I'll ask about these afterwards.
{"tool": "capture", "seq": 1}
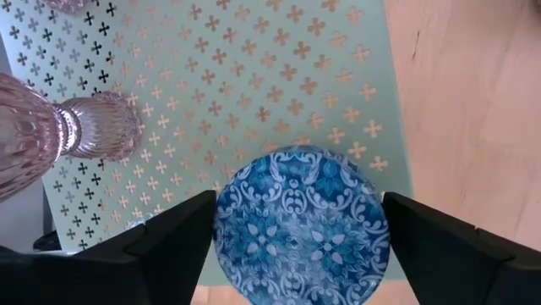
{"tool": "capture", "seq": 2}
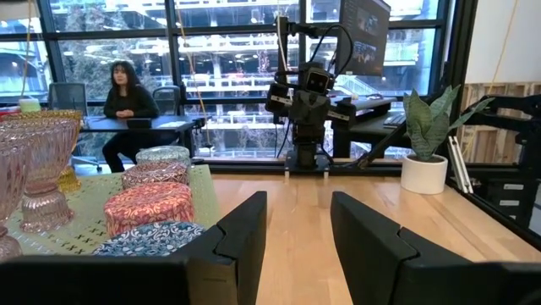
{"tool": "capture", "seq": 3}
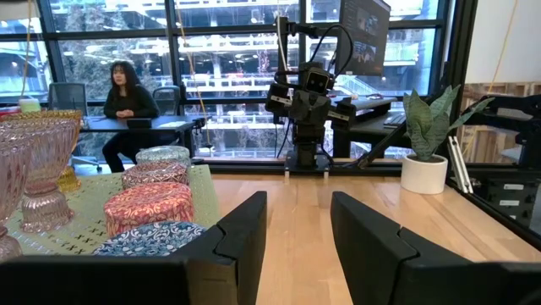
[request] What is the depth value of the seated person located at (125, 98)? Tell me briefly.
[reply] 264.5 centimeters, roughly.
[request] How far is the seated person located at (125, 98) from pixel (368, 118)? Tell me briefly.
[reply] Just about 232.4 centimeters.
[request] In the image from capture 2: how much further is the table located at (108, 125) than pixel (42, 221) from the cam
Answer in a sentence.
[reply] The gap is 203.1 centimeters.
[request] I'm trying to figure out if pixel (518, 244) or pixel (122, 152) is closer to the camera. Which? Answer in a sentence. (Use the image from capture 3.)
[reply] Pixel (518, 244) sits closer.
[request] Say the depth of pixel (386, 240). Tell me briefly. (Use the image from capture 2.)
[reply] 6.7 centimeters, roughly.
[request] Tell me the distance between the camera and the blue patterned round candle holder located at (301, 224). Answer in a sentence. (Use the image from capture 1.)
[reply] The camera is 10.0 centimeters from the blue patterned round candle holder located at (301, 224).
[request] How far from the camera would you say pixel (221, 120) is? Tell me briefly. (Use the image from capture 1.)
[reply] Estimated at 14.8 centimeters.
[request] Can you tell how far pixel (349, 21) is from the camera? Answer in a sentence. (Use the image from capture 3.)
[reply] Its depth is about 115.1 centimeters.
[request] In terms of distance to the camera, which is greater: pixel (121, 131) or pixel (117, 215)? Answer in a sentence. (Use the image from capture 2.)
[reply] Pixel (121, 131) lies farther out.
